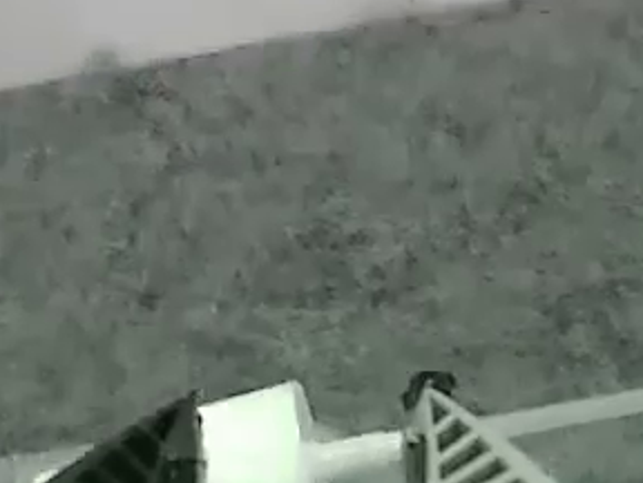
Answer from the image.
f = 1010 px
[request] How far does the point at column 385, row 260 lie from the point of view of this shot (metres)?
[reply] approx. 0.174 m
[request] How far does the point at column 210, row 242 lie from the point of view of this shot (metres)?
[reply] approx. 0.182 m
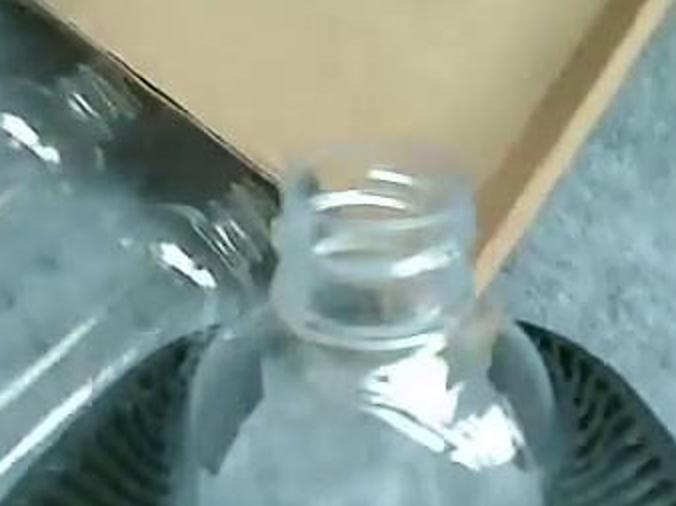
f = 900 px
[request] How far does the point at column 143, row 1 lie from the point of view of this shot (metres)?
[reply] approx. 0.260 m
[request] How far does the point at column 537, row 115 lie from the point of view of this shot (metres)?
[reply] approx. 0.267 m
